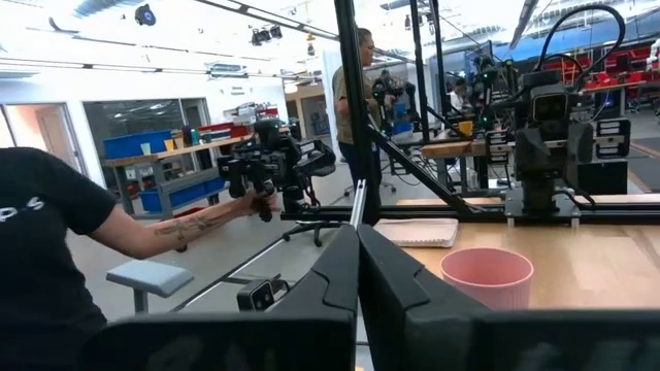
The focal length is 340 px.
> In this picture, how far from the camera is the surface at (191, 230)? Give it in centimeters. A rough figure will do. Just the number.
71
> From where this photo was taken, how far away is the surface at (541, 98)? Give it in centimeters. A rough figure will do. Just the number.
53
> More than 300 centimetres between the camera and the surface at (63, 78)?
yes
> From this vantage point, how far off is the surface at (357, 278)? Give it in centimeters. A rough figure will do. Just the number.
7
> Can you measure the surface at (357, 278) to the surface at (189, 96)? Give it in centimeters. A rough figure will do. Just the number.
597
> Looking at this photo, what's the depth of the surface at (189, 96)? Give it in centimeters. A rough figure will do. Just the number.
540
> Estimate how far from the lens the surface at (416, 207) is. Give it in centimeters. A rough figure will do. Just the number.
84
